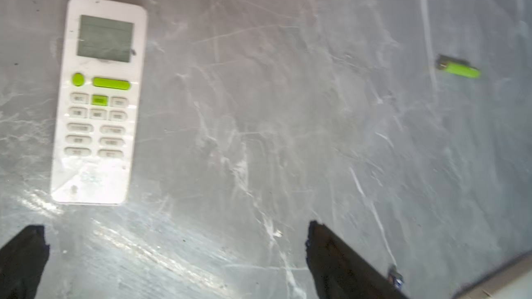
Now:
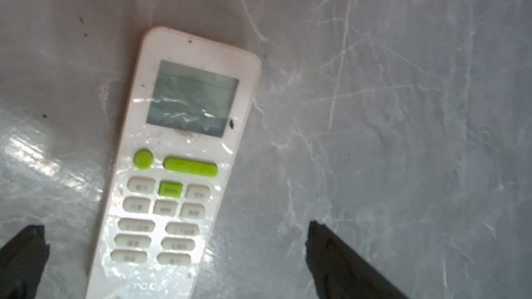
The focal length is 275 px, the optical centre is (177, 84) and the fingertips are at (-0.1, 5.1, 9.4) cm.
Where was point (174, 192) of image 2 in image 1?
[102, 102]
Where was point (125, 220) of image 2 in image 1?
[71, 124]
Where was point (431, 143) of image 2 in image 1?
[303, 67]
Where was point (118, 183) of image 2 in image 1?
[63, 97]
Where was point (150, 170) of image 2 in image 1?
[83, 87]
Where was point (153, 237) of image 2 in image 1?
[92, 137]
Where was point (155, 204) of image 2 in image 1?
[90, 111]
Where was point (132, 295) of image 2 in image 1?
[84, 184]
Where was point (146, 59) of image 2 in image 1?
[71, 14]
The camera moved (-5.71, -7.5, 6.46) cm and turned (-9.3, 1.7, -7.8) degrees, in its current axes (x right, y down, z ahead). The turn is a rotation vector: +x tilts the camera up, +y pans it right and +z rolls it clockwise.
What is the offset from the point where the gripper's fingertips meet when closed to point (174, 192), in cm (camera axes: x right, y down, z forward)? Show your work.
Same point in image 1: (102, 102)
Lens distortion: small
Corrected for the turn = (102, 102) rotated by (9.3, -1.7, 7.8) degrees = (94, 46)
Parallax in y = 46 − 192 = -146 px
Pixels from centre = 46 − 84 = -38 px
Depth = (focal length × move down − pixels from centre × move ahead) / parallax = (275 × (-7.5) − (-38) × 6.46) / (-146) = (-2062.5 − (-245.48)) / (-146) = -1817.02 / (-146) = 12.4 cm
Right of the camera ≈ -0.1 cm
Down from the camera ≈ 4.6 cm
Offset = (right, down, depth) − fingertips = (-0.1, 4.6, 12.4) − (-0.1, 5.1, 9.4) = (0.0, -0.5, 3.0) cm
Is that point where the fingertips would close? no
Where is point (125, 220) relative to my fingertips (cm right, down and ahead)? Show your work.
Same point in image 1: (71, 124)
Lens distortion: small
Corrected for the turn = (71, 124) rotated by (9.3, -1.7, 7.8) degrees = (61, 64)
Parallax in y = 64 − 220 = -156 px
Pixels from centre = 64 − 84 = -20 px
Depth = (focal length × move down − pixels from centre × move ahead) / parallax = (275 × (-7.5) − (-20) × 6.46) / (-156) = (-2062.5 − (-129.2)) / (-156) = -1933.3 / (-156) = 12.4 cm
Right of the camera ≈ -2.3 cm
Down from the camera ≈ 5.7 cm
Offset = (right, down, depth) − fingertips = (-2.3, 5.7, 12.4) − (-0.1, 5.1, 9.4) = (-2.2, 0.6, 3.0) cm
Is that point where the fingertips would close? no
